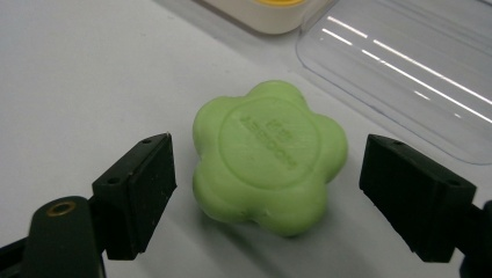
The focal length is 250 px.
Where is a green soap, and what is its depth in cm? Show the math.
Location: (270, 146)
Edges: (194, 138), (337, 171)
Apparent size = √((337 − 194)² + (171 − 138)²) = 147 px
Physical size ≈ 5.8 cm
Depth = focal length × physical size / apparent size = 250 × 5.8 / 147 = 9.9 cm
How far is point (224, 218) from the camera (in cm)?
9.2
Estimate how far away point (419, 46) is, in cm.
16.5
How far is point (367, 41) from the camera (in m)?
0.165
